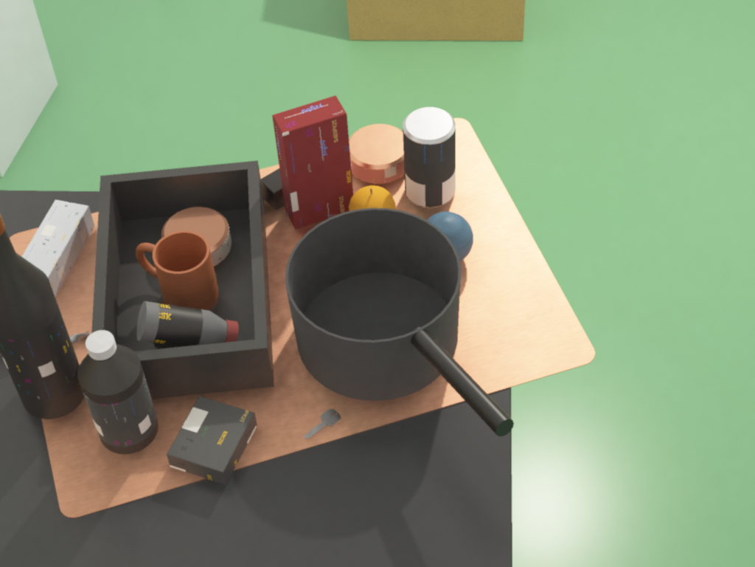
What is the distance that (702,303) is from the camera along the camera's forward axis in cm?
263.1

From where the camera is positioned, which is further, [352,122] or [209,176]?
[352,122]

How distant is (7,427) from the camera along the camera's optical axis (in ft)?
5.070

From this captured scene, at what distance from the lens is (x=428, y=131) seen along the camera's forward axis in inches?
65.05

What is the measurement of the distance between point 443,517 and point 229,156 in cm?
164.6

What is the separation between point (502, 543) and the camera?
1.423 meters

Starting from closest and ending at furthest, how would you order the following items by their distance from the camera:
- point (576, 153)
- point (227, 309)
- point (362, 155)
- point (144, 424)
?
point (144, 424), point (227, 309), point (362, 155), point (576, 153)

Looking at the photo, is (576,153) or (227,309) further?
(576,153)

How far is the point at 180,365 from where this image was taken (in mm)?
1517

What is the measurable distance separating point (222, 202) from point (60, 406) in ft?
1.162

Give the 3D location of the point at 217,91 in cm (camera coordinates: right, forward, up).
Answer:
(-36.9, 309.0, 44.2)

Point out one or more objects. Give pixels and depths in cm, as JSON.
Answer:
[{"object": "pot", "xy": [381, 299], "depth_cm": 163.7}, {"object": "key", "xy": [326, 421], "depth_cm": 152.6}]

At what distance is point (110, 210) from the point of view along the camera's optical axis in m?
1.666

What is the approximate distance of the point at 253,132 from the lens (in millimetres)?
2998

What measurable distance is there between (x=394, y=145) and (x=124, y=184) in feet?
1.159

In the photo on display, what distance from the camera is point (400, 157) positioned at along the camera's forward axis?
5.739 feet

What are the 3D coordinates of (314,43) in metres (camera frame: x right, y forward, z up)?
(-0.150, 3.185, 0.569)

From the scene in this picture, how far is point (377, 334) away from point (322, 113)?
0.896 ft
